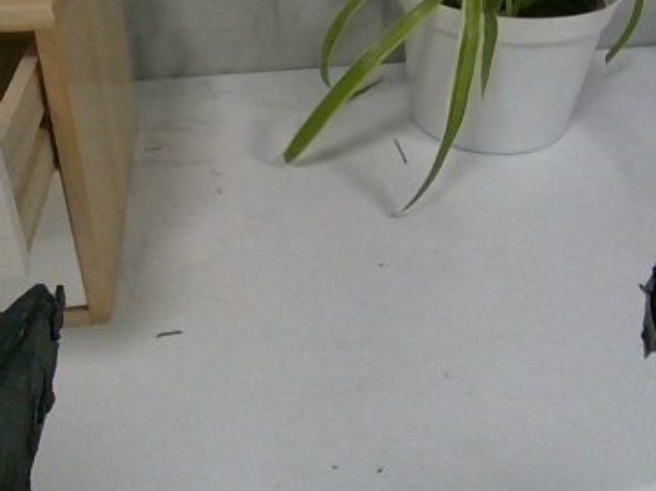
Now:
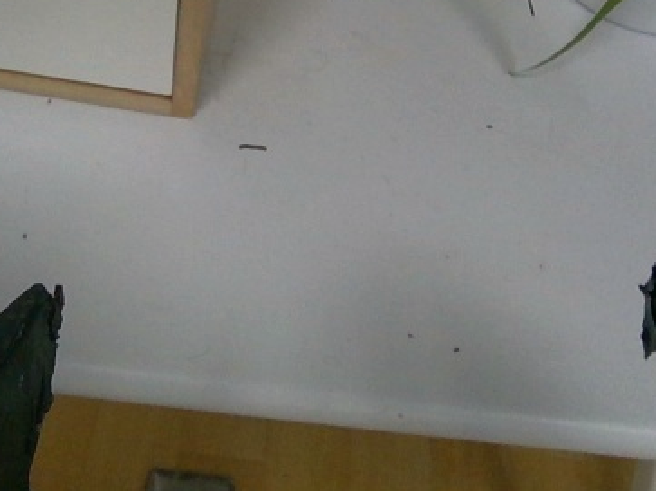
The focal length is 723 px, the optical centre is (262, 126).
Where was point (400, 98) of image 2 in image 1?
[298, 260]
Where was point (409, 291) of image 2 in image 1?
[328, 428]
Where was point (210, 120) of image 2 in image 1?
[128, 318]
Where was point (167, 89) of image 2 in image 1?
[82, 300]
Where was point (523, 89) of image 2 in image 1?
[407, 226]
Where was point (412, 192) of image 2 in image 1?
[320, 338]
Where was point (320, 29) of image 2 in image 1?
[220, 219]
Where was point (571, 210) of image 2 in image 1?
[467, 319]
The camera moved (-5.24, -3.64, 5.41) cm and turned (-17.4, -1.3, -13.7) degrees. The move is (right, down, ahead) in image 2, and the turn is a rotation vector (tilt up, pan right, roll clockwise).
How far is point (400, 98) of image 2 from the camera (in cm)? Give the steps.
Match in image 1: (298, 260)
Lens distortion: small
With the camera's turn undone = (298, 260) rotated by (17.4, 1.3, 13.7) degrees = (308, 47)
Shift in x = 308 - 400 = -92 px
Pixels from centre = 308 - 262 = 46 px
Depth = (focal length × move right - pixels from centre × move ahead) / shift = (723 × (-5.24) - 46 × 5.41) / (-92) = (-3788.52 - 248.86) / (-92) = -4037.38 / (-92) = 43.9 cm
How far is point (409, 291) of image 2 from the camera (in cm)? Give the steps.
Match in image 1: (328, 428)
Lens distortion: small
With the camera's turn undone = (328, 428) rotated by (17.4, 1.3, 13.7) degrees = (296, 203)
Shift in x = 296 - 409 = -113 px
Pixels from centre = 296 - 262 = 34 px
Depth = (focal length × move right - pixels from centre × move ahead) / shift = (723 × (-5.24) - 34 × 5.41) / (-113) = (-3788.52 - 183.94) / (-113) = -3972.46 / (-113) = 35.2 cm
